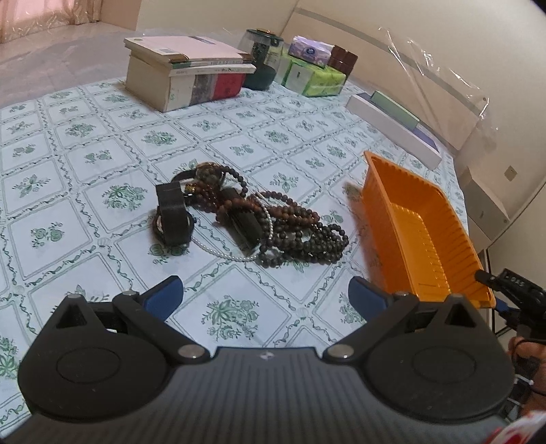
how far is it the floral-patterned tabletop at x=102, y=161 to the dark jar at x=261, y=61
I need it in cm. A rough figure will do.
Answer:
About 48 cm, straight-line.
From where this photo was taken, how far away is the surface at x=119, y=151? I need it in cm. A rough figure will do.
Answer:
I'd say 29 cm.
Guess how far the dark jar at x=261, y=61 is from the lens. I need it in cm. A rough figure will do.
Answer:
The camera is 57 cm from the dark jar at x=261, y=61.
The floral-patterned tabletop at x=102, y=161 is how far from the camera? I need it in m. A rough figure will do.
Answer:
Looks like 0.27 m.
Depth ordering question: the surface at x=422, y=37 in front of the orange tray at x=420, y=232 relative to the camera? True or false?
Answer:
False
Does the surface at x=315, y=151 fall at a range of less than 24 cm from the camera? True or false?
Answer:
False
